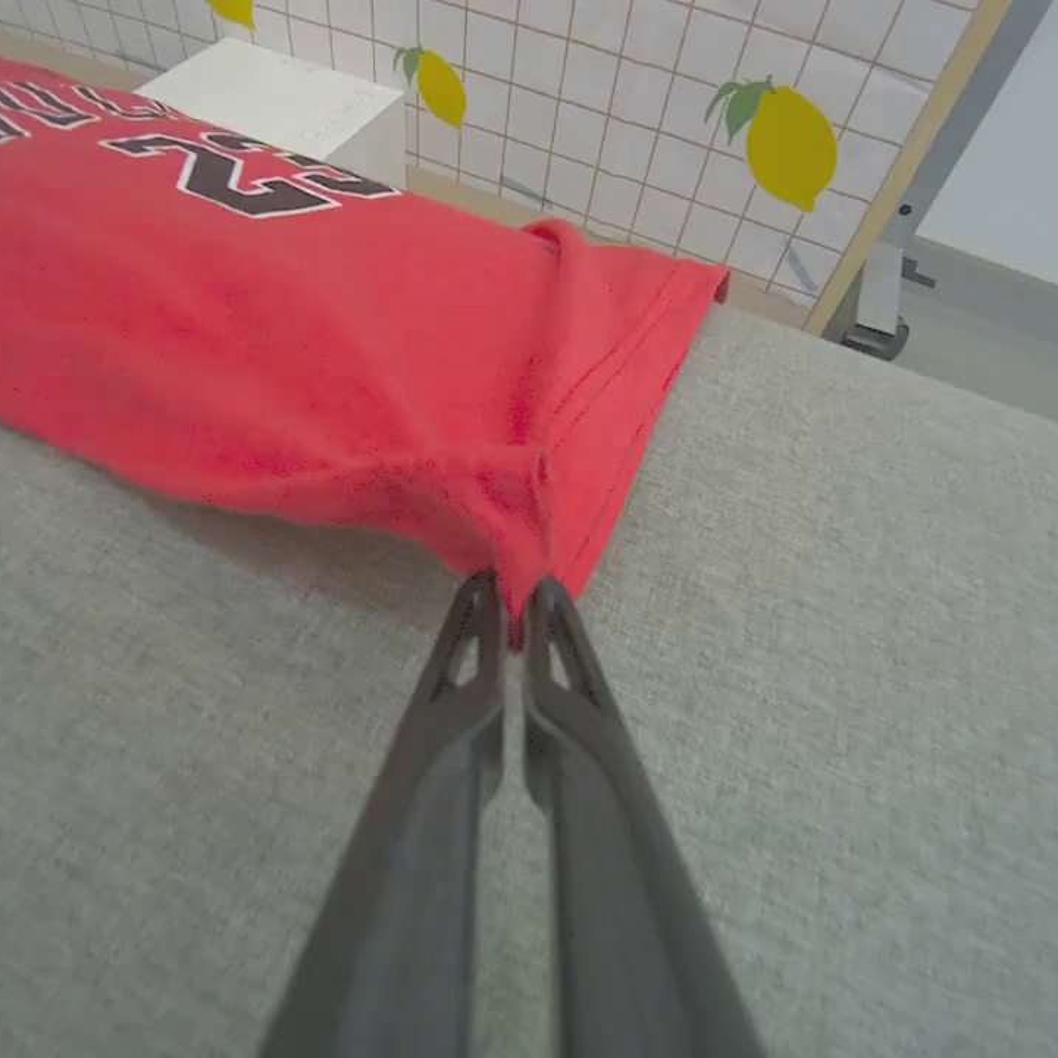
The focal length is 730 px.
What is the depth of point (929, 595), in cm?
17.6
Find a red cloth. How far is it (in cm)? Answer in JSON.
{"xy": [329, 354], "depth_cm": 17.8}
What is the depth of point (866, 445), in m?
0.21
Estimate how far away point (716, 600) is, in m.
0.17
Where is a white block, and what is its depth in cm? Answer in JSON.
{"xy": [284, 100], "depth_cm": 70.3}
